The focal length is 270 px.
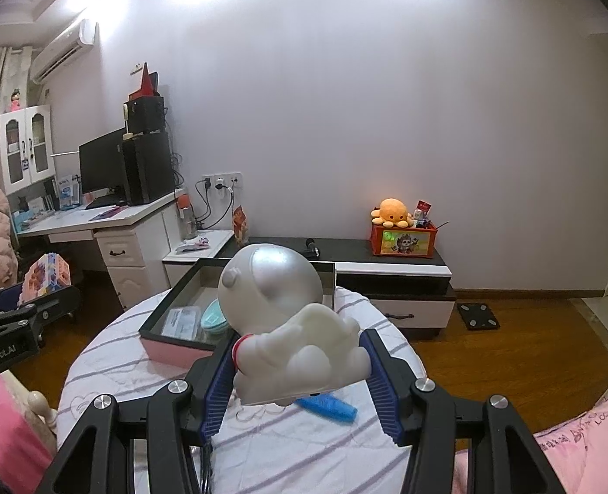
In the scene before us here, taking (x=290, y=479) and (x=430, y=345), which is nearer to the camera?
(x=290, y=479)

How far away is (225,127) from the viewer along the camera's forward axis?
1.35 metres

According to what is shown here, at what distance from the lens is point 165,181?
53.13 inches

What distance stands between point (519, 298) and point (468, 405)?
7.274ft

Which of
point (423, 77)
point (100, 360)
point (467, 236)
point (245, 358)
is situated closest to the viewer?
point (245, 358)

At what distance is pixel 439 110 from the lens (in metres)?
1.18

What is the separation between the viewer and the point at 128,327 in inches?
15.89

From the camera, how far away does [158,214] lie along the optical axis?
124.6 cm

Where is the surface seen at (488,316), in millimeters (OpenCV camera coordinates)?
(1190, 419, 1387)

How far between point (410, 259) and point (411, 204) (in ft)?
1.10

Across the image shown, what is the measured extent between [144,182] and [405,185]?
4.544 feet

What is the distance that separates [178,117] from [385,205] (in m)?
1.28

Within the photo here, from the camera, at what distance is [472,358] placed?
44.05 inches

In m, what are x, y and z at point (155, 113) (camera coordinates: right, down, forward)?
(-0.796, -0.746, 1.167)

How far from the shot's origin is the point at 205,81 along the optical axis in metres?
1.24

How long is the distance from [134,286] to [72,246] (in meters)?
1.50

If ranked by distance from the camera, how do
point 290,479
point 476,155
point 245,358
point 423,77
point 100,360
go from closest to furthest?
point 245,358 < point 290,479 < point 100,360 < point 423,77 < point 476,155

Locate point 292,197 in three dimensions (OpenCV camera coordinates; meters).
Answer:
(-0.061, -0.277, 1.478)

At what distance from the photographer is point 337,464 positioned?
0.685 ft

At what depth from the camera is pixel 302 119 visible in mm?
1301

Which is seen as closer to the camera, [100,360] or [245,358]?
[245,358]

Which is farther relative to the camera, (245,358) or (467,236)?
(467,236)

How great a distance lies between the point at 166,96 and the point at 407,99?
4.488ft
